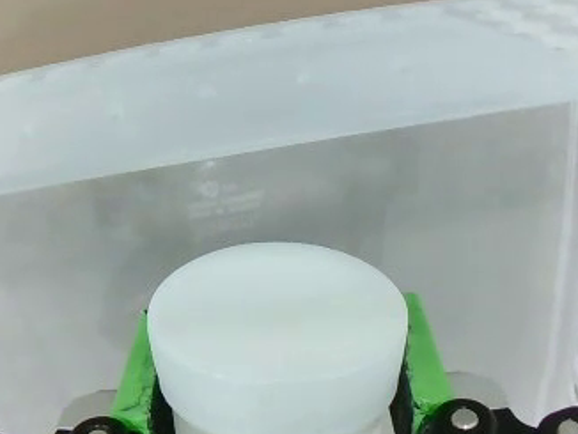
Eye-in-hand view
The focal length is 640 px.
### Is the spot at pixel (x=78, y=241) at a shallower depth than the spot at pixel (x=195, y=348)?
A. No
B. Yes
A

### delta depth the spot at pixel (x=492, y=333) vs the spot at pixel (x=286, y=369)?
A. 2.6 centimeters
B. 4.4 centimeters
C. 7.3 centimeters
C

### the white cap at (x=273, y=337) further than 16 centimeters from cam
A. Yes
B. No
B

### Where along the depth axis is the spot at pixel (x=390, y=317), counting from the camera?
A. 12.4 centimeters
B. 5.9 centimeters
A

